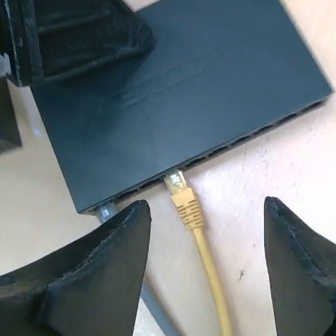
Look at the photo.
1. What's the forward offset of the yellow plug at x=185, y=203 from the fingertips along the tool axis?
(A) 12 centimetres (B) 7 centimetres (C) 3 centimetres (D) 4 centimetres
(D) 4 centimetres
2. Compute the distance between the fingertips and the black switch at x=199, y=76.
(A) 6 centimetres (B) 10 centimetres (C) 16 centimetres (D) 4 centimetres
(B) 10 centimetres
